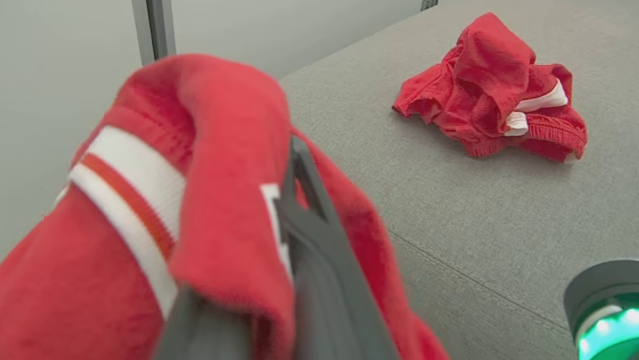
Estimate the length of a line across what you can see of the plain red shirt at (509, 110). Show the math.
Physical size ≈ 16.4 cm
Edges: (442, 60), (572, 157)
Apparent size = √((572 - 442)² + (157 - 60)²) = 162 px
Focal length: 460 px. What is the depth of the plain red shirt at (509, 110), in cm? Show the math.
Depth = focal length × physical size / apparent size = 460 × 16.4 / 162 = 46.6 cm
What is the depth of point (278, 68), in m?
1.07
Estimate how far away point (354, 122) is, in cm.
54.9
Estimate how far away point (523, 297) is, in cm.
36.6
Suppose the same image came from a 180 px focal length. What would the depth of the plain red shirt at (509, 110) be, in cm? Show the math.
Depth = focal length × physical size / apparent size = 180 × 16.4 / 162 = 18.2 cm
